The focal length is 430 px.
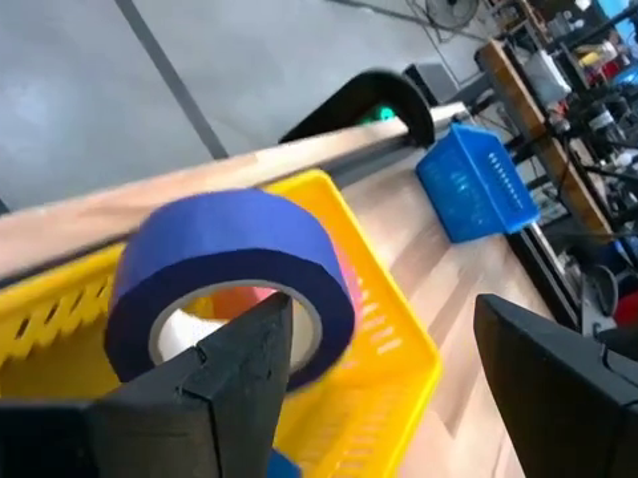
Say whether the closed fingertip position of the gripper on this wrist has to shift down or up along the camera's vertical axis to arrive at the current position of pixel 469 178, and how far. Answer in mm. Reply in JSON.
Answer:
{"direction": "up", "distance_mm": 76}

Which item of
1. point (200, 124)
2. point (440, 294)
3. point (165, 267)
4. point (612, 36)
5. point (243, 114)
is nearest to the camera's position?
point (165, 267)

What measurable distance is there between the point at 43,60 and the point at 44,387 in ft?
4.508

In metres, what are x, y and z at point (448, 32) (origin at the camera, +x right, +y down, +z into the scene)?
(1.323, -2.105, 4.308)

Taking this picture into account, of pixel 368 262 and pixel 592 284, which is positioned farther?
pixel 592 284

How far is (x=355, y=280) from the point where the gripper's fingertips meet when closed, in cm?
9.0

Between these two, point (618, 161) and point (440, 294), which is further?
point (618, 161)

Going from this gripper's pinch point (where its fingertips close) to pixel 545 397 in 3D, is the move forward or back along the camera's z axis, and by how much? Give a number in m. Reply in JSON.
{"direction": "back", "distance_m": 0.037}

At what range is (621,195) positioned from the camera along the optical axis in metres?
1.687

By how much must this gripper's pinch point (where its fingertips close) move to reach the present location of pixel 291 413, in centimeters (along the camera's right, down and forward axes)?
(-2.9, 6.1, 9.0)

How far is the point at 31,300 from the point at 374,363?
0.153 meters

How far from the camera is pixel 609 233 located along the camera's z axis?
1.307 metres

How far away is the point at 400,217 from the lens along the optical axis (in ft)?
1.197

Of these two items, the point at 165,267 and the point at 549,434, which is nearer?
the point at 549,434

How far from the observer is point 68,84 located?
1235 millimetres

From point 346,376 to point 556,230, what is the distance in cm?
151.7

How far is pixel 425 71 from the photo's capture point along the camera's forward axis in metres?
1.979

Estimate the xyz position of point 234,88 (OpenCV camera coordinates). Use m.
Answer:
(-0.336, -0.605, 1.752)

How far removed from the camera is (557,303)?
540 mm

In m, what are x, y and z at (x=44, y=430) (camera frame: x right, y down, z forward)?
(-0.022, 0.016, 0.036)

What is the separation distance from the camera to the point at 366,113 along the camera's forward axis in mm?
402

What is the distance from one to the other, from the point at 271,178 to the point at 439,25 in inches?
184.97

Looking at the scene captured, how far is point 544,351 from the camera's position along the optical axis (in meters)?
0.071

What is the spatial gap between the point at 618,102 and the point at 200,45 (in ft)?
4.907

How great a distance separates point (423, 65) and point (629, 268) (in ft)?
4.085

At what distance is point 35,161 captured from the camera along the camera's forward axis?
1.080m

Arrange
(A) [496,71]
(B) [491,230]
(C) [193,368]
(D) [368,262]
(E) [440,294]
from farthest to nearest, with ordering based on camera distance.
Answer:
(A) [496,71], (B) [491,230], (E) [440,294], (D) [368,262], (C) [193,368]
